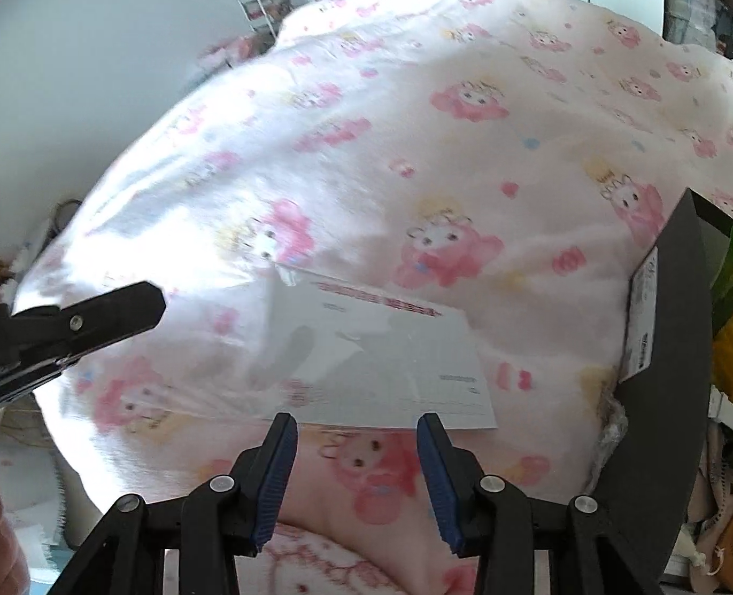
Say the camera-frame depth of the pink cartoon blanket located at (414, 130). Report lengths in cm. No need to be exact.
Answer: ~32 centimeters
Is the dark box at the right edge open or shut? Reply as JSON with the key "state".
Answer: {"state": "open"}
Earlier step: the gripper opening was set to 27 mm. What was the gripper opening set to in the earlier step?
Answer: 27 mm
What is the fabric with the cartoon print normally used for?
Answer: It is normally used to cover a bed and keep a person warm.
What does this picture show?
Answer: A black gripper is held over a pale bed cover with pink cartoon characters, on which a flat white rectangular item with printed text lies beside a dark open box.
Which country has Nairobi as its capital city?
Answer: Nairobi is the capital of Kenya.
